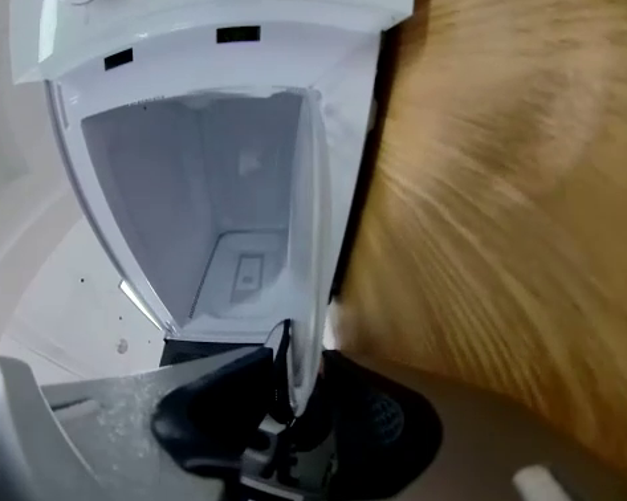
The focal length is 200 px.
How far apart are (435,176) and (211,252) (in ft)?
1.384

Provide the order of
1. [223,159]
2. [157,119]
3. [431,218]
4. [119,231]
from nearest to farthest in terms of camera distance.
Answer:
[431,218]
[119,231]
[157,119]
[223,159]

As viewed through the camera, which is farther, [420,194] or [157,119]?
[157,119]

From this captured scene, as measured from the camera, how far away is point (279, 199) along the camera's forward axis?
44.8cm

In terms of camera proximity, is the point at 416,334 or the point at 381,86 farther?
the point at 381,86

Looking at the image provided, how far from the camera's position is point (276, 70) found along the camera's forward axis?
9.4 cm

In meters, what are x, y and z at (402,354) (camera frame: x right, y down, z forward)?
(0.058, 0.067, 0.115)

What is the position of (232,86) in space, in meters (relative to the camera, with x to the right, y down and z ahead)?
(-0.048, -0.101, 0.096)

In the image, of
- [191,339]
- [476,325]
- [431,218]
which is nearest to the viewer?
[476,325]

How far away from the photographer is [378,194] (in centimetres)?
15.3

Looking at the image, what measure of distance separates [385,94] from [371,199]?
0.084 metres

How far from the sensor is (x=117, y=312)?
1962mm

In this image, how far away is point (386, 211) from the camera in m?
0.142

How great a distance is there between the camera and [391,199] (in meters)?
0.134

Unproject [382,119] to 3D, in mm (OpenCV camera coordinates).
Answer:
(54, -100, 135)

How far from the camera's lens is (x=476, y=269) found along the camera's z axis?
6.8 cm

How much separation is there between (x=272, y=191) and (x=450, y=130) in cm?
39.8

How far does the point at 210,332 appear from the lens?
270 millimetres

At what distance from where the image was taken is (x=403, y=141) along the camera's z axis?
0.114m

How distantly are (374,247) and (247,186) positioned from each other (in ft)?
1.137

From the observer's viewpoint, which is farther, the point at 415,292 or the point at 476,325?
the point at 415,292

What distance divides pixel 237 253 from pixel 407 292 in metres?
0.388
